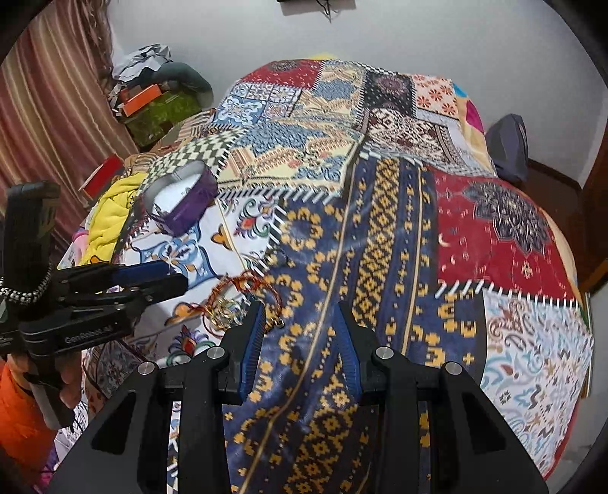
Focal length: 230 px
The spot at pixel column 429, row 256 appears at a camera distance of 17.1 cm.
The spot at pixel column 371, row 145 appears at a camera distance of 35.1 cm.
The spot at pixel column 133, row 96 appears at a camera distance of 102.2 cm.
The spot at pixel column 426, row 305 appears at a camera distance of 13.8 cm.
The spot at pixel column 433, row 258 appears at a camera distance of 16.7 cm.
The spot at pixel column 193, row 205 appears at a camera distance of 24.9 cm.
